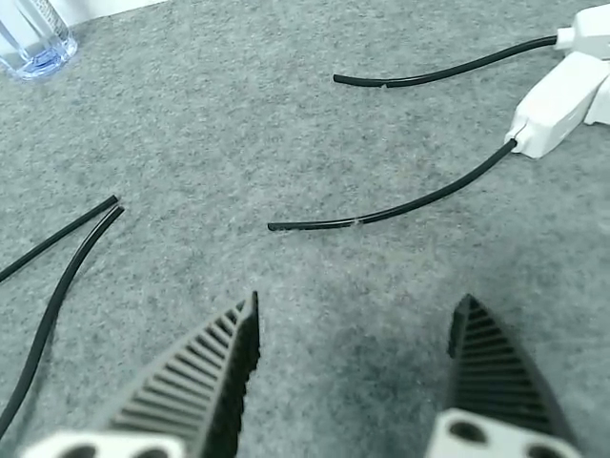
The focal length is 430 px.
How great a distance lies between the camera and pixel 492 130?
0.765 feet

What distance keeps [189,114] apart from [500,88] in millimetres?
197

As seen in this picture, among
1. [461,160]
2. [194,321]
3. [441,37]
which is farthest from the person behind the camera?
[441,37]

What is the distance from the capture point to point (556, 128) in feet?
0.651

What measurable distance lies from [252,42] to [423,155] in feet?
0.571

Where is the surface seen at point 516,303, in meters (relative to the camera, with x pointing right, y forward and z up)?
(0.088, 0.178, -0.031)

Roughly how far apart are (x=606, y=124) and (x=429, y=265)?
121 mm

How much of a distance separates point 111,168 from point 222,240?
106mm

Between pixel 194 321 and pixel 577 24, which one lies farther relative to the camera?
pixel 577 24

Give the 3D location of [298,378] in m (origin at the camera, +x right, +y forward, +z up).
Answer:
(-0.002, 0.180, -0.062)

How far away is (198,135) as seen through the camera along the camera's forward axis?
279 mm

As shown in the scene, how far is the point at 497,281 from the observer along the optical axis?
0.184 meters

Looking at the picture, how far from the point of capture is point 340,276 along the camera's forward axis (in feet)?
0.660

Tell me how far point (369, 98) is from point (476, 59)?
0.221 feet

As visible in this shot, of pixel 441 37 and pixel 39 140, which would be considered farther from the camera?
pixel 39 140

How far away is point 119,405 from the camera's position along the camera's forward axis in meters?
0.083

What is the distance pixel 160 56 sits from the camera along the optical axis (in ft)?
1.126

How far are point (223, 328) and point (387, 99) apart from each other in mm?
202

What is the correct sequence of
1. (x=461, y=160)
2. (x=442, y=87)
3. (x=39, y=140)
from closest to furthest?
(x=461, y=160), (x=442, y=87), (x=39, y=140)

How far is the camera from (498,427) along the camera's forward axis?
7.3 cm

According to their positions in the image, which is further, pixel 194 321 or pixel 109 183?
pixel 109 183

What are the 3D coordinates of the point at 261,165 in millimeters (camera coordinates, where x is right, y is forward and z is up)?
(-25, 254, 38)

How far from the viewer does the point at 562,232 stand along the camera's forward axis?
19.0 cm
